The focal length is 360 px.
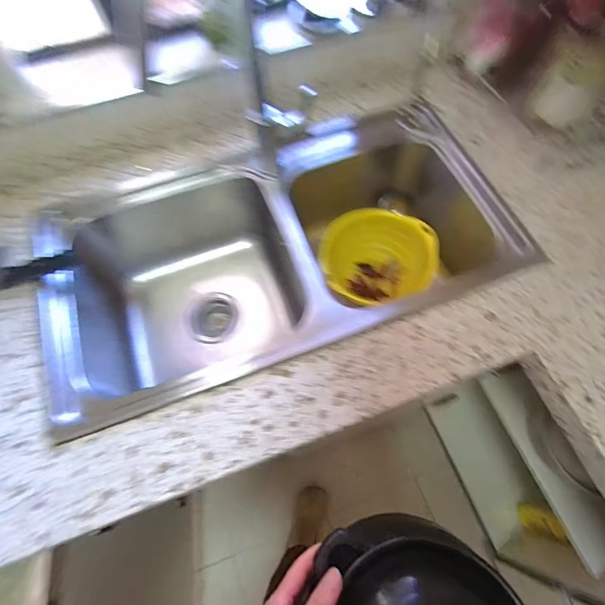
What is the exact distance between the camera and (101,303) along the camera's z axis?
2.183 ft

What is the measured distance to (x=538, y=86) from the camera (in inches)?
23.93

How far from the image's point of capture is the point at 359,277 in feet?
2.540

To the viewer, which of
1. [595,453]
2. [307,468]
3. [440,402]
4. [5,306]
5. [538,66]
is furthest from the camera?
[307,468]

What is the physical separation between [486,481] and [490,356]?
707 mm

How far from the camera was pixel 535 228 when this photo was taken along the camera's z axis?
1.902 ft

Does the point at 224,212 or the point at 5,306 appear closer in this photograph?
the point at 5,306

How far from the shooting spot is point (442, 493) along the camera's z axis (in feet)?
3.531

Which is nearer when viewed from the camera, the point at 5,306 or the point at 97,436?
the point at 97,436

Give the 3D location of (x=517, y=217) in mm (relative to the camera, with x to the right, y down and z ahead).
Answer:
(351, -138, 591)

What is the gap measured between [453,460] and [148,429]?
3.091 feet

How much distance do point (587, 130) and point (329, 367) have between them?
23.08 inches

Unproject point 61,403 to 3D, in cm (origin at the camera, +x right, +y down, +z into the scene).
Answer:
(-32.6, 13.6, 48.9)

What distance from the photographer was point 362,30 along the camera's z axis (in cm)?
66.6

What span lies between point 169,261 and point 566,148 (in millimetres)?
791

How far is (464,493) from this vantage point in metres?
1.049

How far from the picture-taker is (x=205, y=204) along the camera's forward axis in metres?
0.799

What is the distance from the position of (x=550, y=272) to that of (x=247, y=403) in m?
0.488

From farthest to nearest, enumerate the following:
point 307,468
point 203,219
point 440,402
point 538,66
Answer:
1. point 307,468
2. point 440,402
3. point 203,219
4. point 538,66

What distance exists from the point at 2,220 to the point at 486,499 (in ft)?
4.192

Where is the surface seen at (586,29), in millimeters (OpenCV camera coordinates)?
(409, -393, 522)

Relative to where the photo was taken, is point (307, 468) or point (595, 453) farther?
point (307, 468)

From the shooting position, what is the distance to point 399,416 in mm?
1173
